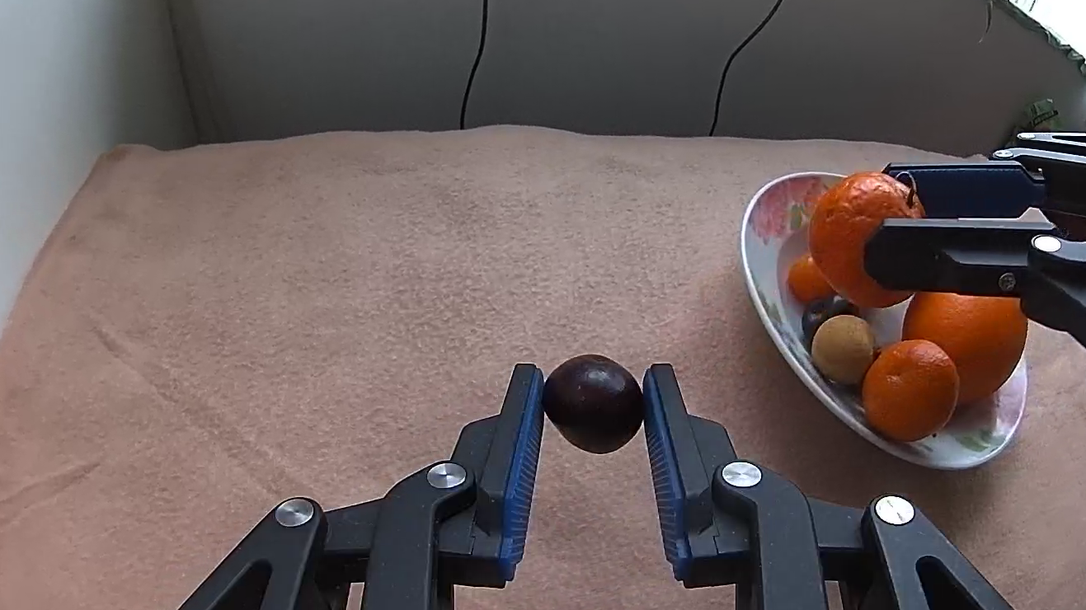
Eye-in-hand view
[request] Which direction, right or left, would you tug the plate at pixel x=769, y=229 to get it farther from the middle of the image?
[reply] right
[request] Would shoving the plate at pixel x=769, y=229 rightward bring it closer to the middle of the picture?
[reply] no
